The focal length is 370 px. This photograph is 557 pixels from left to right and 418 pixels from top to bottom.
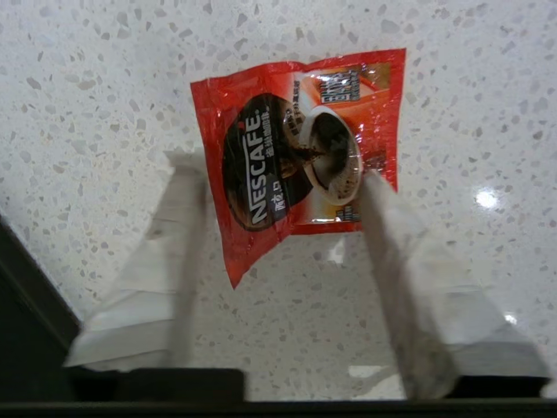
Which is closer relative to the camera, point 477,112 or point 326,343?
point 477,112

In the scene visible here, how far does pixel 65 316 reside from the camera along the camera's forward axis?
0.485 ft

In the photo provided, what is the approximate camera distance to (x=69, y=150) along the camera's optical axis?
119mm

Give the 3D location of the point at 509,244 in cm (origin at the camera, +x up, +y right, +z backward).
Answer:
(-1.3, 8.3, -14.2)

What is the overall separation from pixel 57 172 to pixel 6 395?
11.8cm

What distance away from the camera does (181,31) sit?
0.355 feet

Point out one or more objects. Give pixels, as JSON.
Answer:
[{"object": "red sachet", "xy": [297, 157]}]

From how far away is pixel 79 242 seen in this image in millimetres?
133

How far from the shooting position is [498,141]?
0.12 meters

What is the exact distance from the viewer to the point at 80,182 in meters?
0.12

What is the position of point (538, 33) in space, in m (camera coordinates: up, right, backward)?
(0.049, 0.072, -0.110)

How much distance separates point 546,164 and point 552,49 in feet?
0.12

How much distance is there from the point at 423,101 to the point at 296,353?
110 millimetres

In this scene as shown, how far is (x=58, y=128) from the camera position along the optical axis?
0.12 metres

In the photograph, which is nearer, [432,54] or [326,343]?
[432,54]

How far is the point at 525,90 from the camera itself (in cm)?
11.8

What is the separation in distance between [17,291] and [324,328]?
0.401 ft
